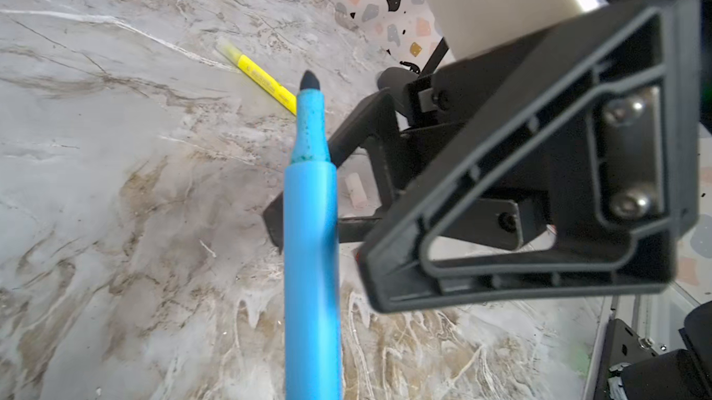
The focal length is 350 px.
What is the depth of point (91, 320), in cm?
21.4
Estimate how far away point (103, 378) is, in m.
0.200
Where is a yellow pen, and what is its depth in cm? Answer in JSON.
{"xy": [228, 49], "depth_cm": 42.0}
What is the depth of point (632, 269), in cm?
9.1
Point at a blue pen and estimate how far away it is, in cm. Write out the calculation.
Location: (312, 175)
Edge pixels: (285, 300), (337, 299)
Span in pixels = √((337 − 285)² + (300 − 299)²) = 52 px
Actual span ≈ 1.3 cm
Depth = focal length × actual span / span in pixels = 350 × 1.3 / 52 = 8.8 cm
